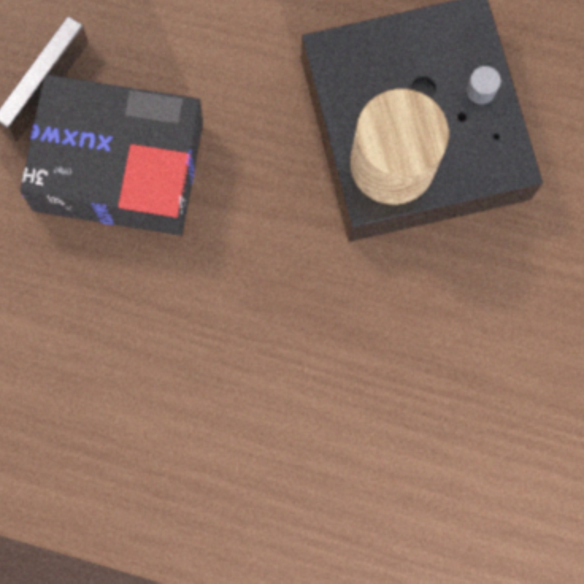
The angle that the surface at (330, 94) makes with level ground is 0°.
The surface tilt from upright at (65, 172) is 90°.
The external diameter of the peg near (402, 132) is 46 mm.
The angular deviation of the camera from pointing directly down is 11°.
